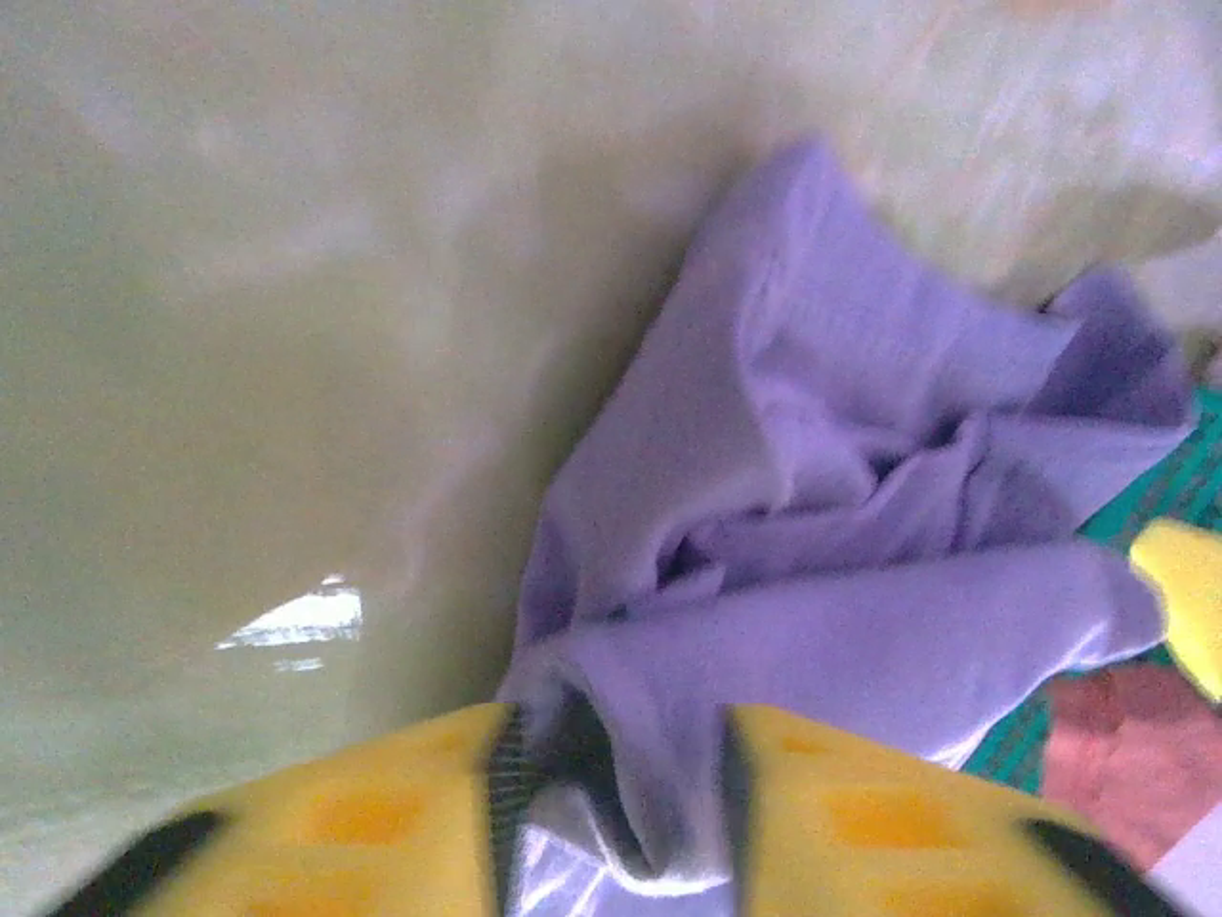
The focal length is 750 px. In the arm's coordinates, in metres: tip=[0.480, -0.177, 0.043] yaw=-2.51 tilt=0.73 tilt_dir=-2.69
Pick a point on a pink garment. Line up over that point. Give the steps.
Pink garment: at (1135, 744)
Where the gripper would land: (615, 688)
Error right in the image ≈ 0.274 m
Error up in the image ≈ -0.227 m
Image right, in the arm's axes = (cos(yaw), sin(yaw)) = (cos(-2.51), sin(-2.51)) = (-0.807, -0.590)
Image up, in the arm's axes = (-sin(yaw), cos(yaw)) = (0.590, -0.807)
Move = error right · image right + error up · image up = 0.274 · (-0.807, -0.590) + (-0.227) · (0.590, -0.807) = (-0.355, 0.022) m
Goal = tip + move = (0.480, -0.177) + (-0.355, 0.022) = (0.125, -0.155) m
Length of the move = √((-0.355)² + 0.022²) = 0.356 m
Already lined up (within 0.02 m)? 0.356 ≥ 0.02, so no
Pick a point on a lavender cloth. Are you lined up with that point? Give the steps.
Lavender cloth: at (816, 511)
Where the gripper would land: (615, 688)
Error right in the image ≈ 0.059 m
Error up in the image ≈ -0.010 m, after correcting for the viewing angle (in raw pixels, the point is above the landing spot)
Image right, in the arm's axes = (cos(yaw), sin(yaw)) = (cos(-2.51), sin(-2.51)) = (-0.807, -0.590)
Image up, in the arm's axes = (-sin(yaw), cos(yaw)) = (0.590, -0.807)
Move = error right · image right + error up · image up = 0.059 · (-0.807, -0.590) + (-0.010) · (0.590, -0.807) = (-0.054, -0.027) m
Goal = tip + move = (0.480, -0.177) + (-0.054, -0.027) = (0.426, -0.204) m
Length of the move = √((-0.054)² + (-0.027)²) = 0.060 m
Lined up (within 0.02 m)? 0.060 ≥ 0.02, so no
